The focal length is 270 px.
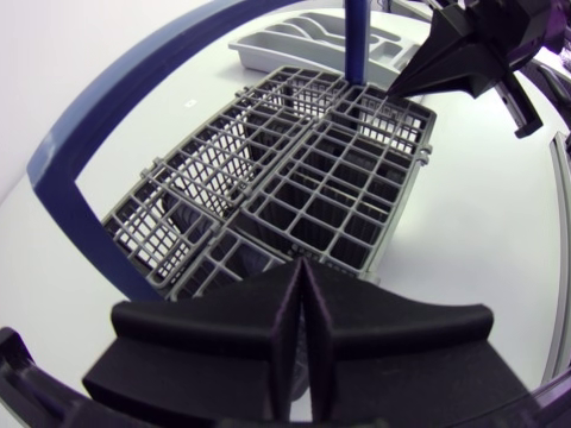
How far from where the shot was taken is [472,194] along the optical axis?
0.898 ft

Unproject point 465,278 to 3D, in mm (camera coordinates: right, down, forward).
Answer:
(178, 69, 220)

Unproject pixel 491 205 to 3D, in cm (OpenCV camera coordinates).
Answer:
(25.4, -0.6, 26.3)

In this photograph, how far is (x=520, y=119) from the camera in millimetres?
137

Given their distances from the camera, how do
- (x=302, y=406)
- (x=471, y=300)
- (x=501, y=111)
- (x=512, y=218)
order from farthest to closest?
(x=501, y=111), (x=512, y=218), (x=471, y=300), (x=302, y=406)

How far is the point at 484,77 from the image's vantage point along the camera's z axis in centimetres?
13.4

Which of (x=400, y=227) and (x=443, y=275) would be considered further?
(x=400, y=227)

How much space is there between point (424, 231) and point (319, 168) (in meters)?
0.155

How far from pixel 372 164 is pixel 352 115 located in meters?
0.051

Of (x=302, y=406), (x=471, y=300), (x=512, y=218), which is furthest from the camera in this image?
(x=512, y=218)

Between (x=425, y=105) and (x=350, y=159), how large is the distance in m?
0.317

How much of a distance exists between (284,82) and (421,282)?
0.218 m

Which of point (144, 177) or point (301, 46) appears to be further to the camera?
point (301, 46)

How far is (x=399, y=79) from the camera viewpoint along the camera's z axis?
167mm

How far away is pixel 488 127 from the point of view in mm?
342

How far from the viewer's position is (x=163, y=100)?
43.6cm

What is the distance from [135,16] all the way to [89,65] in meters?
0.158

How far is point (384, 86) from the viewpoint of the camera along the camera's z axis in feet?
1.297

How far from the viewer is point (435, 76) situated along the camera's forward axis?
0.150 meters

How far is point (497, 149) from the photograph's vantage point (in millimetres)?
314

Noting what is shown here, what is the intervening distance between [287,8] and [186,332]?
3.714 feet

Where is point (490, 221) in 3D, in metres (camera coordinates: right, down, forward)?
(0.240, 0.014, 0.250)
